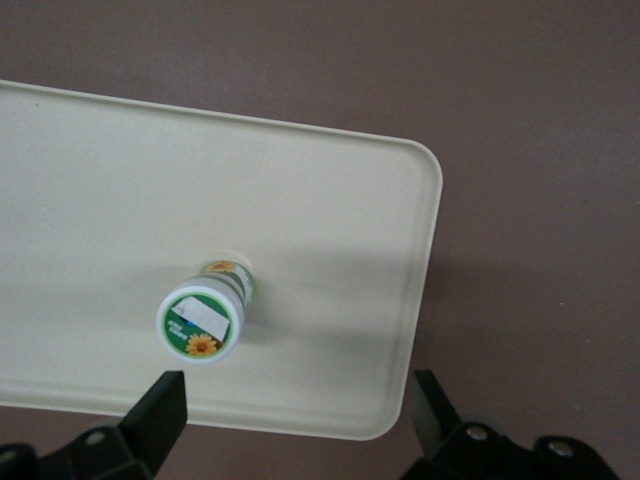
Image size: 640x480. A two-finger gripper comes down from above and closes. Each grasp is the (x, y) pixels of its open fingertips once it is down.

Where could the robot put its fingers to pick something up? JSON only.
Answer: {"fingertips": [[165, 278], [254, 338]]}

